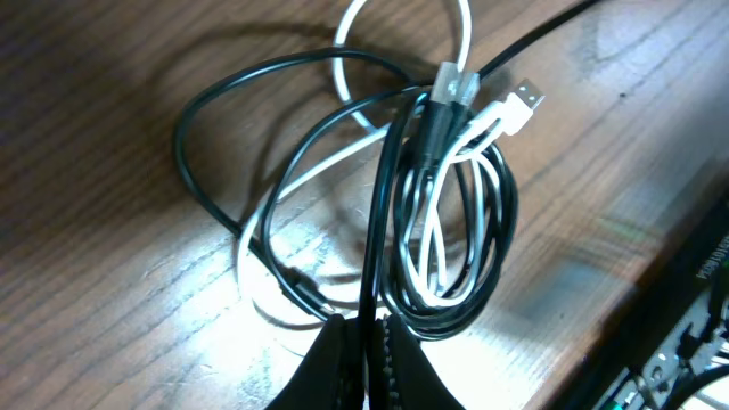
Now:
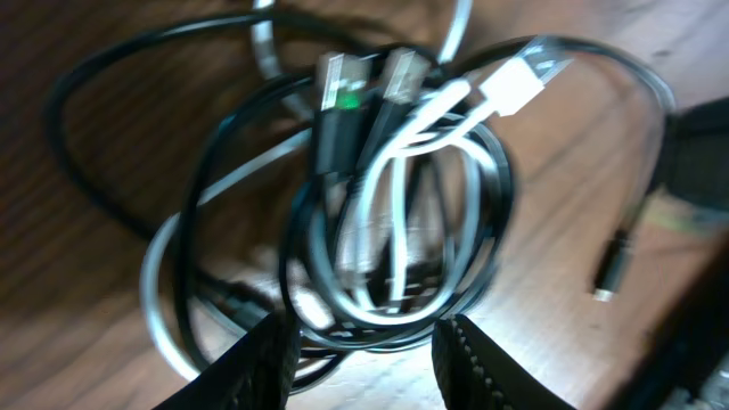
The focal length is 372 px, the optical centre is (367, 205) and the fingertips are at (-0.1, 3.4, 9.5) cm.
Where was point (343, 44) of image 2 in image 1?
[396, 76]
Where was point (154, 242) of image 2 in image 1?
[243, 235]
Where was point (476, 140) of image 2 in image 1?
[489, 157]
